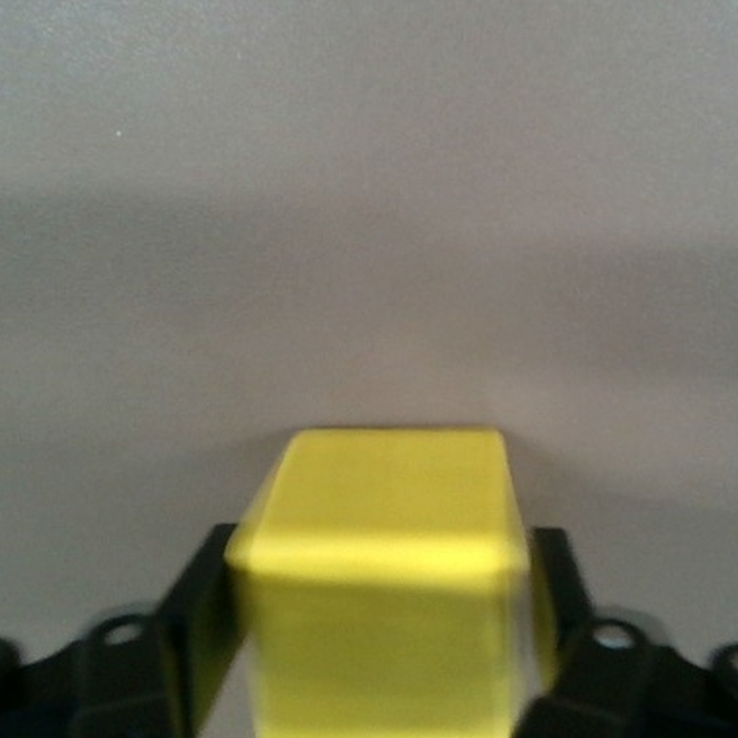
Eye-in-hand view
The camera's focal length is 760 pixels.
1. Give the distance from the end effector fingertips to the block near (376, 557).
Right now, the block near (376, 557) is 0.037 m from the gripper tips.
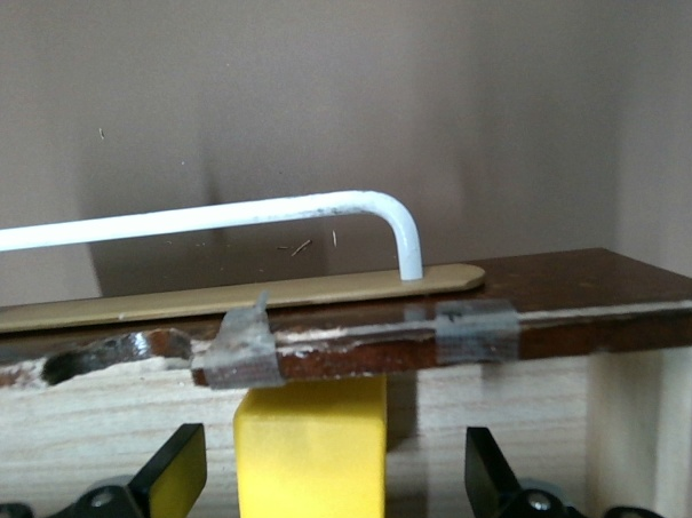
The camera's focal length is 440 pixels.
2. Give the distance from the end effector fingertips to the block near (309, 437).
Right now, the block near (309, 437) is 0.023 m from the gripper tips.
